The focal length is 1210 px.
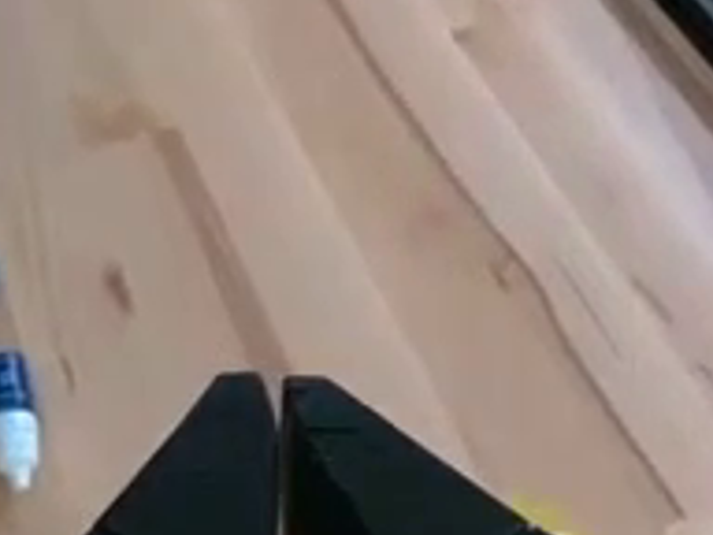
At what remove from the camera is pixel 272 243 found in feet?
1.535

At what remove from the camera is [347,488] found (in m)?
0.086

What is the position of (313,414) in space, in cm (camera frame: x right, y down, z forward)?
(-0.4, 1.2, 9.9)

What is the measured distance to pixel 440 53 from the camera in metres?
0.537

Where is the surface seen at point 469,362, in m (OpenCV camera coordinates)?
(0.039, 0.034, 0.447)

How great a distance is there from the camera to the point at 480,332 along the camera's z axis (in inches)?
17.92

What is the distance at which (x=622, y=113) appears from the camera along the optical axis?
52.6 centimetres

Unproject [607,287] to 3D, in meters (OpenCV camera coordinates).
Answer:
(0.091, 0.007, 0.473)

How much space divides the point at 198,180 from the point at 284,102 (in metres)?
0.056

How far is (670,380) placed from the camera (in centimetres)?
45.1

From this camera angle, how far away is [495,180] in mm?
498

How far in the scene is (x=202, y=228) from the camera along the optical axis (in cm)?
46.9

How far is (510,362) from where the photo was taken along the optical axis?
44.9 cm
